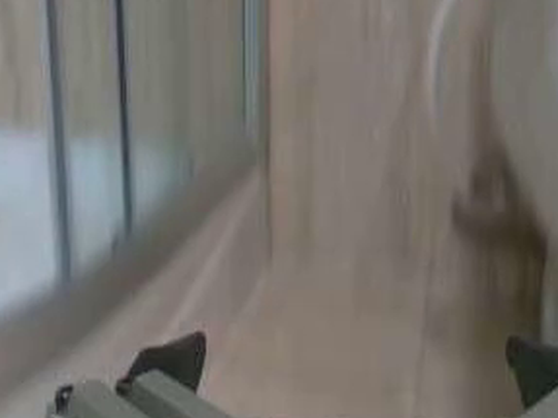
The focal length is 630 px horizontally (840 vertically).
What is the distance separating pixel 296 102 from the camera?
0.958m

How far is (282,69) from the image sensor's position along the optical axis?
0.951 m

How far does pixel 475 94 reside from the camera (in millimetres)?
892

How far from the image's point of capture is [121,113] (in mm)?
650
